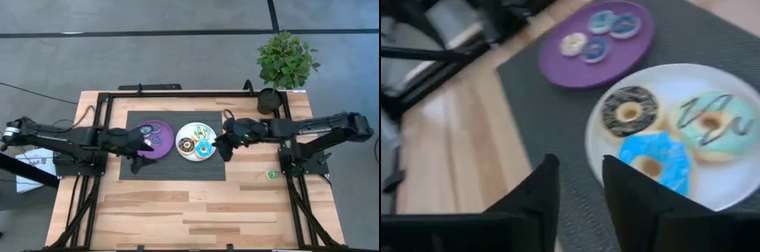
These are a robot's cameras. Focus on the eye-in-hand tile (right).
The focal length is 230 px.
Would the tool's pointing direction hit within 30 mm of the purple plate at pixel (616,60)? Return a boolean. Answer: false
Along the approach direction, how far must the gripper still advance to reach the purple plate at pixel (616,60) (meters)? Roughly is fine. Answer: Something like 0.29 m.
